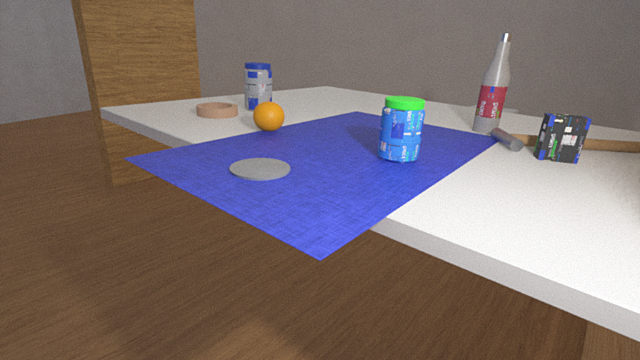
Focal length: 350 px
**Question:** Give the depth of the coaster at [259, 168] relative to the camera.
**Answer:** 55.1 cm

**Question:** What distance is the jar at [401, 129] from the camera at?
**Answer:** 59.5 cm

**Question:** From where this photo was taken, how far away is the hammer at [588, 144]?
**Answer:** 75.4 cm

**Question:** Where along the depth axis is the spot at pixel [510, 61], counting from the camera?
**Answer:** 252.4 cm

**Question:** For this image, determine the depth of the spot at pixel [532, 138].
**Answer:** 76.0 cm

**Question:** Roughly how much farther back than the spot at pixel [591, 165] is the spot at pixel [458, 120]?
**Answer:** 35.5 cm

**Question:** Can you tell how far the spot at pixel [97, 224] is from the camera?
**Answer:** 154.9 cm

